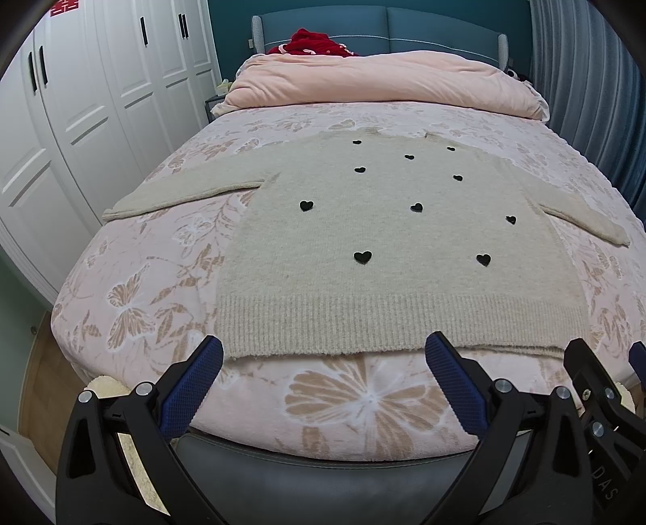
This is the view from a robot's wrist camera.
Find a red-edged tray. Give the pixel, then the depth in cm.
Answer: This photo doesn't show any red-edged tray.
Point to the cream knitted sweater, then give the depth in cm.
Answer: x=387, y=250, 28.8 cm
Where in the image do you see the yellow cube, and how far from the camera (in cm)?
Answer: This photo doesn't show any yellow cube.
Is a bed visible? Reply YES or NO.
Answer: YES
